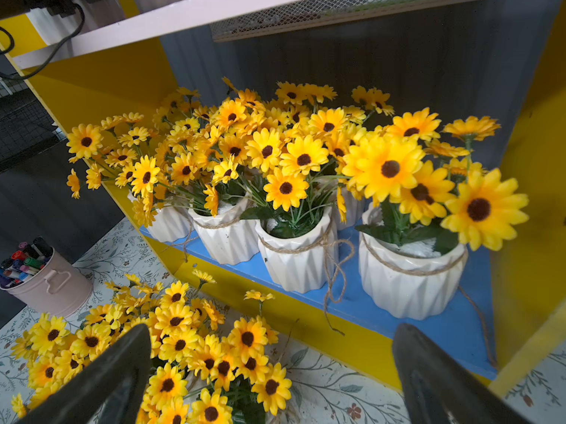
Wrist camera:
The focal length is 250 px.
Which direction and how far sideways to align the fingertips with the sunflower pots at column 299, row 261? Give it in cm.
right 2.2 centimetres
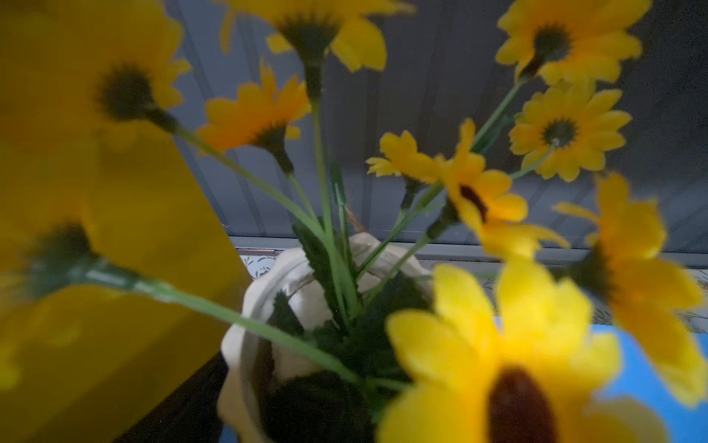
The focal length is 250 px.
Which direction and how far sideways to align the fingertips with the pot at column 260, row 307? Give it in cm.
left 3.5 centimetres
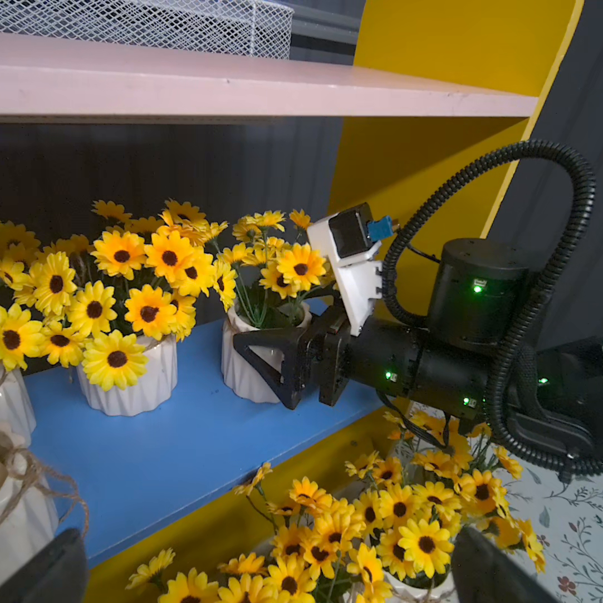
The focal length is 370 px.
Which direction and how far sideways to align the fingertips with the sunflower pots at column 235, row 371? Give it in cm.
left 3.1 centimetres
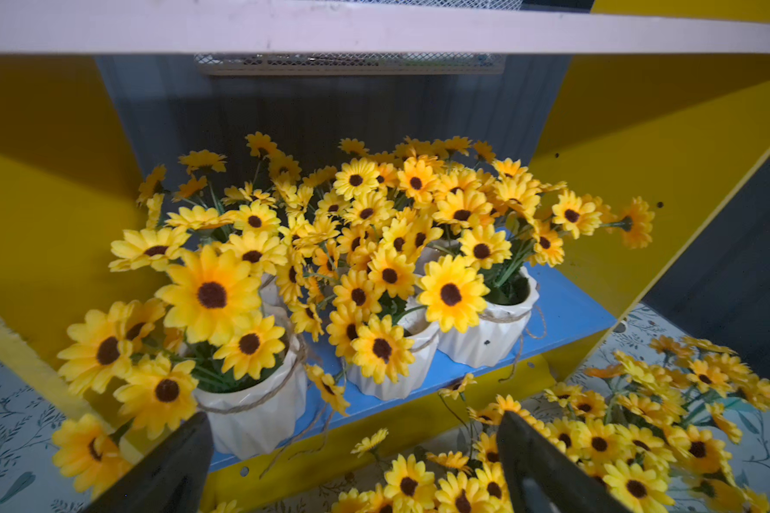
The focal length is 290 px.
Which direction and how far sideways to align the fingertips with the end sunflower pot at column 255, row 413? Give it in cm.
left 6.6 centimetres
